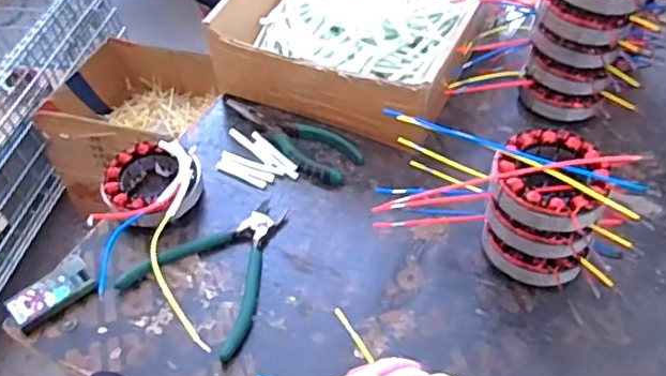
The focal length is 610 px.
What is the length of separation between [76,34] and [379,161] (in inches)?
34.27

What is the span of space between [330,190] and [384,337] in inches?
6.30

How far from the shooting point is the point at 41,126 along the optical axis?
1102 mm

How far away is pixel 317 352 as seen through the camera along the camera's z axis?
0.476 m

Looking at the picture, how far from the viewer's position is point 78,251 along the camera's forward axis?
54.0 cm

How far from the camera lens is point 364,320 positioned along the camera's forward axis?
0.489 m

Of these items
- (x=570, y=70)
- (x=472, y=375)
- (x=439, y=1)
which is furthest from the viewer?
(x=439, y=1)

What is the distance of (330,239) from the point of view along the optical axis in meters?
0.546

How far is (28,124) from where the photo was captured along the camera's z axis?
1094 millimetres

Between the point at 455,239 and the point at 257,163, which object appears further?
the point at 257,163

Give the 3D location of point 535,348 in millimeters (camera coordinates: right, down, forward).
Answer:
(157, 124, 473)

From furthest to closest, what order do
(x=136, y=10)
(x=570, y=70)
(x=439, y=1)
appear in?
(x=136, y=10), (x=439, y=1), (x=570, y=70)

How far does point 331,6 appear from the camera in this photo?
690 millimetres

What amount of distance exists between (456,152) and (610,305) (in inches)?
7.95

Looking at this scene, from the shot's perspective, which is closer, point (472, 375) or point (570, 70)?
point (472, 375)

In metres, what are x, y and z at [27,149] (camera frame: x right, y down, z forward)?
(-0.546, -0.069, 1.097)

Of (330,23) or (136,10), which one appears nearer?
(330,23)

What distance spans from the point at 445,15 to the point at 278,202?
0.279m

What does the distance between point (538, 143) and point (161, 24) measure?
79.51 inches

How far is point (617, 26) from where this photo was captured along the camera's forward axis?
545 millimetres

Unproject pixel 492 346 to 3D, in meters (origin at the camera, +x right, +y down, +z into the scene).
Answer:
(0.124, 0.123, 0.477)

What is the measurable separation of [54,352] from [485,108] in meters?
0.472

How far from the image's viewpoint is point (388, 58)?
0.659 m
